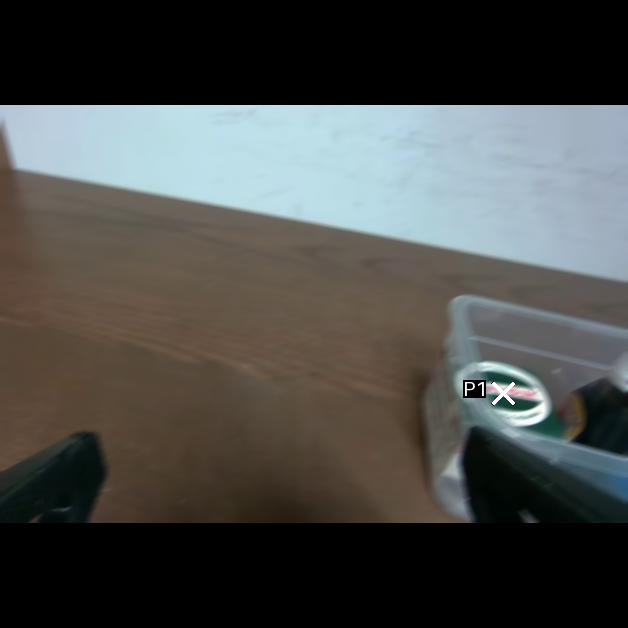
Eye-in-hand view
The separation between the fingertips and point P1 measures 8.8 inches.
